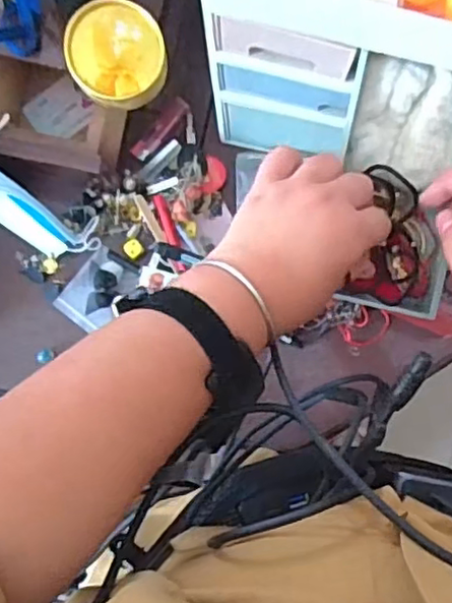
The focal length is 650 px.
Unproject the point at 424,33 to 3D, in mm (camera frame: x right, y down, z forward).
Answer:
(135, -181, 450)

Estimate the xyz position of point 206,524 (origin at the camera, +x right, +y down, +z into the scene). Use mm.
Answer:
(-12, 142, 404)

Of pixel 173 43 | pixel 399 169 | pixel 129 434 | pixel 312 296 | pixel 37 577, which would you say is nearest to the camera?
pixel 37 577

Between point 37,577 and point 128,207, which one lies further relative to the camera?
point 128,207

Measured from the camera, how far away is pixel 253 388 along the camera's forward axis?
1.450 feet

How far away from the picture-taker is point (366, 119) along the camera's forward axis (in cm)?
47.5

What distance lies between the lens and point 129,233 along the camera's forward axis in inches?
27.37

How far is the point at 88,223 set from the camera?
69.2cm

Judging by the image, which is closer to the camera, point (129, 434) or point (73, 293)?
point (129, 434)

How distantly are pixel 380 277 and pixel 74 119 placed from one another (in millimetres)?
394

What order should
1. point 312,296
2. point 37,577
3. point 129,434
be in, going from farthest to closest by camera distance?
point 312,296 > point 129,434 > point 37,577

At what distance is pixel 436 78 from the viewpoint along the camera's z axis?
1.511ft

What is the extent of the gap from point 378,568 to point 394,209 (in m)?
0.289

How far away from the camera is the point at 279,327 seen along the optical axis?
405 mm

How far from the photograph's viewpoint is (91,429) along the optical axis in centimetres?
31.7

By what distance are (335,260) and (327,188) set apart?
0.046 m

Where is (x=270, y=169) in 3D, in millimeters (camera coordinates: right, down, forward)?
(30, -85, 431)

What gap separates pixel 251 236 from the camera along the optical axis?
0.405 m

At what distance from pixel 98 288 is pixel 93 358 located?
1.150ft

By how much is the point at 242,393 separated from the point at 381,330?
298 mm

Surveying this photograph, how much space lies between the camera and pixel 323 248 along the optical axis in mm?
400

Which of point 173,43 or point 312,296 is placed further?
point 173,43

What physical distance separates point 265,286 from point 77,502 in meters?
0.165
